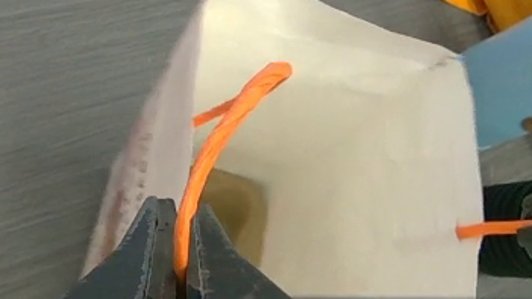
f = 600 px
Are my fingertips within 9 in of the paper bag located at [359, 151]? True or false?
true
